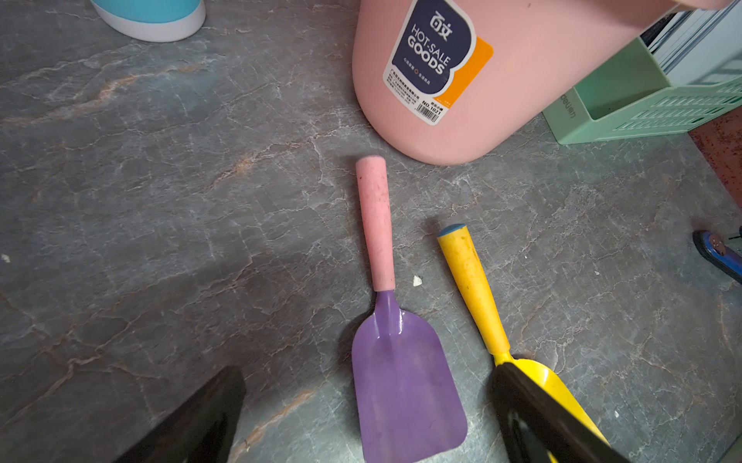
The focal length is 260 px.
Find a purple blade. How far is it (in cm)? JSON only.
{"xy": [410, 410], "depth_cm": 17.6}
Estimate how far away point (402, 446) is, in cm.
16.4
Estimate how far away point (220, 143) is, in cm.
21.3
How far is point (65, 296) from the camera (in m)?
0.156
